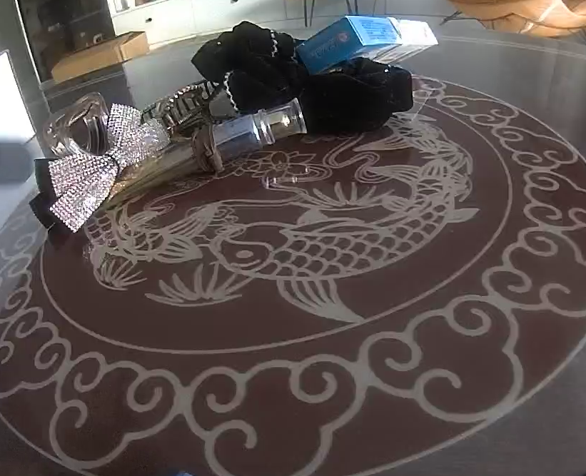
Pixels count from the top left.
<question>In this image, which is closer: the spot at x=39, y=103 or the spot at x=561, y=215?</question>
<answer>spot at x=561, y=215</answer>
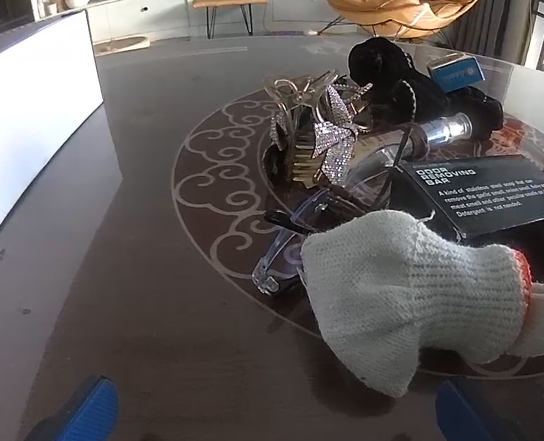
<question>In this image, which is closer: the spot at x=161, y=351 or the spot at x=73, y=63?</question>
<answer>spot at x=161, y=351</answer>
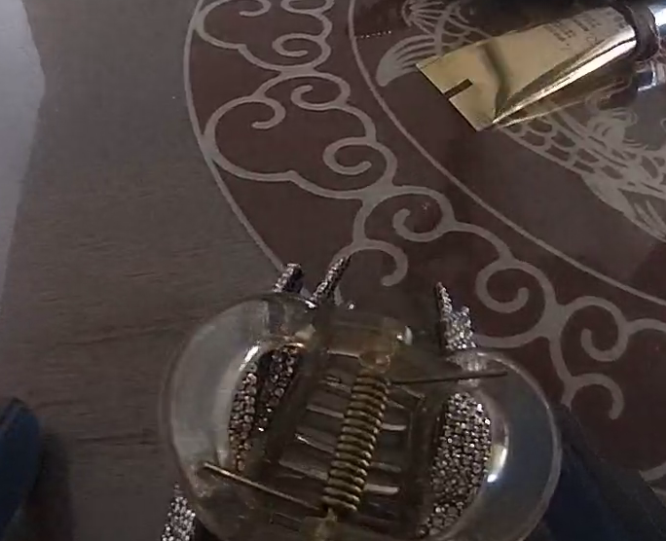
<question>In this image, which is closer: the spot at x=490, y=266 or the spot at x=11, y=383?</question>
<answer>spot at x=11, y=383</answer>
